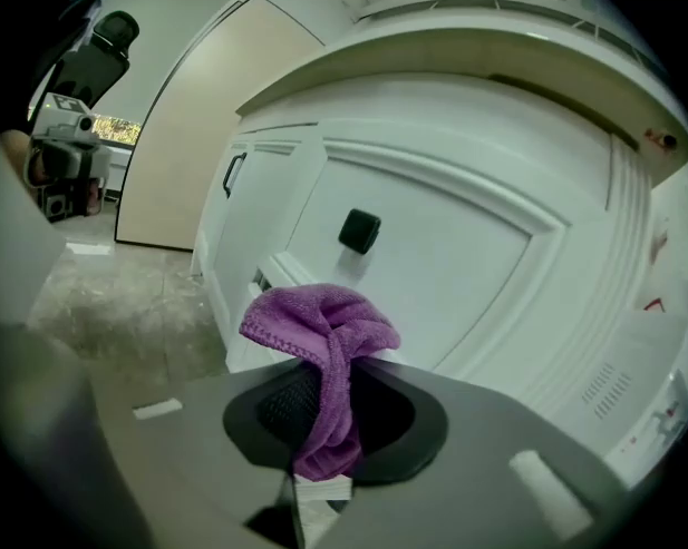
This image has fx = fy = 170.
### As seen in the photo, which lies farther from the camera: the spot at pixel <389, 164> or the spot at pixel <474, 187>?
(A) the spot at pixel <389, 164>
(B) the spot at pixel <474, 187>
(A) the spot at pixel <389, 164>

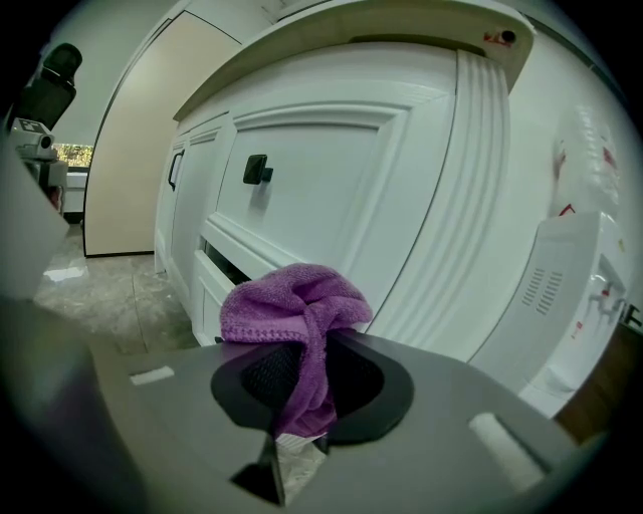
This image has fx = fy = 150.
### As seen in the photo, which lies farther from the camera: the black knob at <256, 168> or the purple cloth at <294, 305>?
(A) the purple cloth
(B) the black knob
(B) the black knob

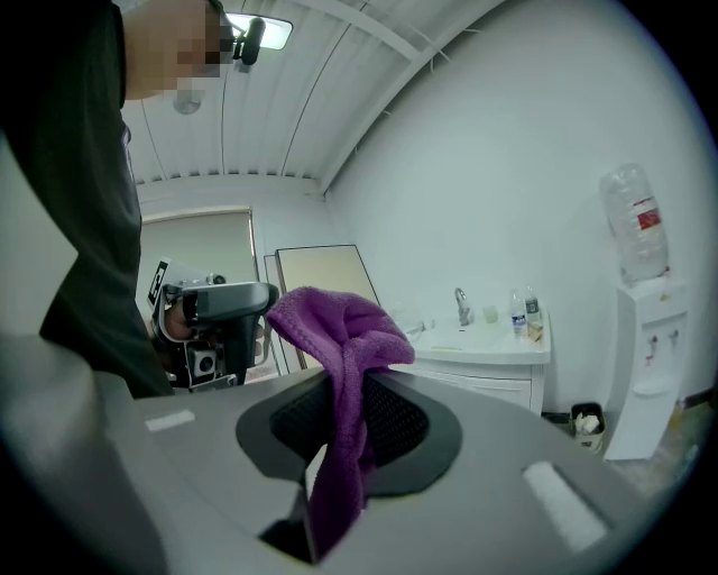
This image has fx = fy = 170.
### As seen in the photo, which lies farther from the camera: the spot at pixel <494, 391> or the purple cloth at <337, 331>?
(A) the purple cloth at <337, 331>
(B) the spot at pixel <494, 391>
(B) the spot at pixel <494, 391>

